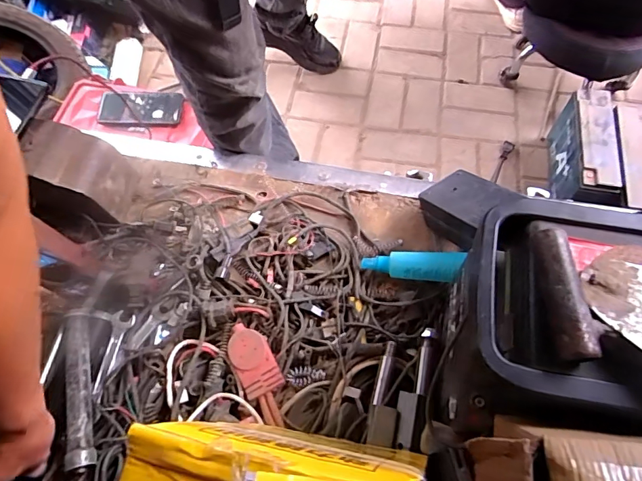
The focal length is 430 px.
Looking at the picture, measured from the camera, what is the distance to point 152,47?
1253 mm

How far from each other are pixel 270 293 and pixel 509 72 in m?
0.875

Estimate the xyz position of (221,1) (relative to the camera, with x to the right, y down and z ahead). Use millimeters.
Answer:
(-108, -262, 486)

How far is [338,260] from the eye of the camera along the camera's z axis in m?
0.605

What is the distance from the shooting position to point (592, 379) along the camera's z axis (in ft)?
0.991

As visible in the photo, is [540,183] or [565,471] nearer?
[565,471]

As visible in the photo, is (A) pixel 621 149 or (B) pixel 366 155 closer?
(A) pixel 621 149

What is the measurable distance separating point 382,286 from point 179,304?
0.264 m

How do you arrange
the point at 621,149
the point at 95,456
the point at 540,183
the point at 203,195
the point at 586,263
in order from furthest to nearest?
the point at 540,183
the point at 621,149
the point at 203,195
the point at 95,456
the point at 586,263

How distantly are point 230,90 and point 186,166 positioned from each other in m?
0.173

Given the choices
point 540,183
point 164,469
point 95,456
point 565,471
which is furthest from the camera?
point 540,183

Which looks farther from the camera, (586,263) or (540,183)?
(540,183)

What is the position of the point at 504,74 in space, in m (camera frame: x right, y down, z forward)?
(0.471, -0.427, 1.061)

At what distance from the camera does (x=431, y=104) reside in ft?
3.572

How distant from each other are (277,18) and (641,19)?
737 millimetres

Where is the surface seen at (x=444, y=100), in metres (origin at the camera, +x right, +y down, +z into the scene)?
(0.321, -0.362, 1.087)

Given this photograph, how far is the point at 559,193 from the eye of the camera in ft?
2.812

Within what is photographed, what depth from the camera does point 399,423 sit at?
0.465m

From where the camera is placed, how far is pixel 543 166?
95.3cm

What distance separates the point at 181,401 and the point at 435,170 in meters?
0.741

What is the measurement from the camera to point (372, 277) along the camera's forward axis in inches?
23.50

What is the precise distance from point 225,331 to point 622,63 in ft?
3.170

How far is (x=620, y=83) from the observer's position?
0.959 metres
